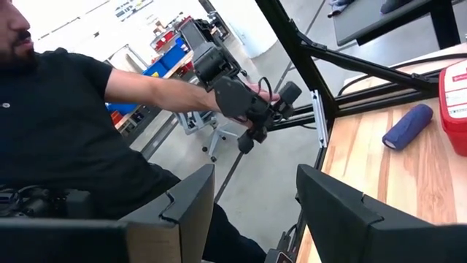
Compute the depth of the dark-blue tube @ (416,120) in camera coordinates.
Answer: 46.2 cm
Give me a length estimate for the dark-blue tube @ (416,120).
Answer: 11.2 cm
